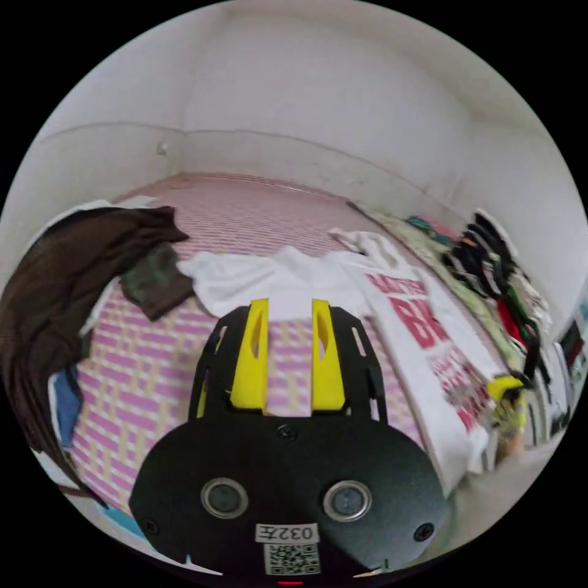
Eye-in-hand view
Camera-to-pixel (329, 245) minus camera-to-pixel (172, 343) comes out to forty-one centimetres.
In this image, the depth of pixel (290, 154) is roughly one hundred thirty centimetres.
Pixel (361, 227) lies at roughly ninety-eight centimetres from the camera.
